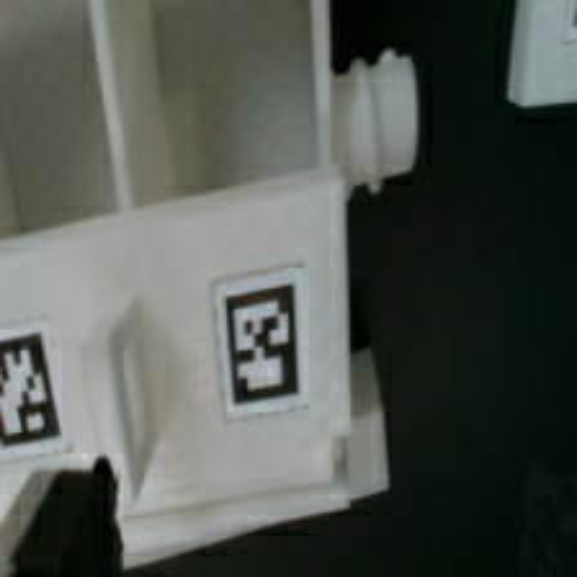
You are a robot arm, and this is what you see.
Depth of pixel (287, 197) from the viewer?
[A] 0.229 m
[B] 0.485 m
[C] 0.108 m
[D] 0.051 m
C
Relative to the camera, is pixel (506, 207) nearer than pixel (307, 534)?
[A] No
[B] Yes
B
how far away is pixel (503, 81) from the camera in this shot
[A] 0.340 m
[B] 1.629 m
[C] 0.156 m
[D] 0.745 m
C
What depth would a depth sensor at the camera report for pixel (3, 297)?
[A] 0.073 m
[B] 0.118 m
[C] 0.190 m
B
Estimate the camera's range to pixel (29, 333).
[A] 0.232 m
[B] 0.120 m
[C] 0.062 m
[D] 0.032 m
B
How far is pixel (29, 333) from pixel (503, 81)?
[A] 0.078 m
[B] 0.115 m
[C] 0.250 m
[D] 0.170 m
D
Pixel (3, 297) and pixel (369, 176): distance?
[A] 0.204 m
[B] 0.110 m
B
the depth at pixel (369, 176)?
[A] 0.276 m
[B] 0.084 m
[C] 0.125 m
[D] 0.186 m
C
